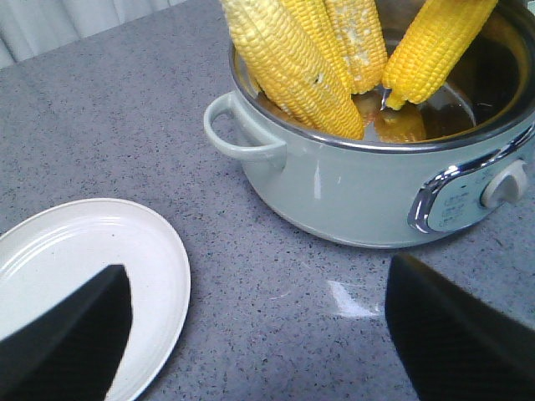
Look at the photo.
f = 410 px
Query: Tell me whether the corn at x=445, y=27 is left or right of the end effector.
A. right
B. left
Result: A
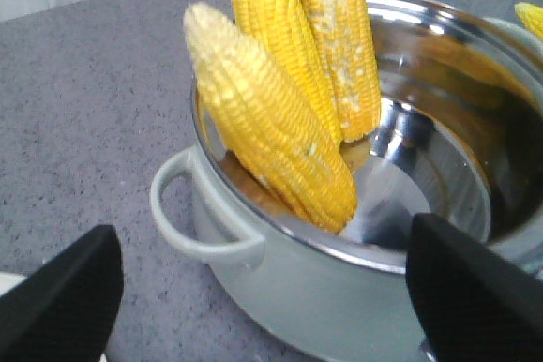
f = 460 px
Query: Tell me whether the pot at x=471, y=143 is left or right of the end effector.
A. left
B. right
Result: B
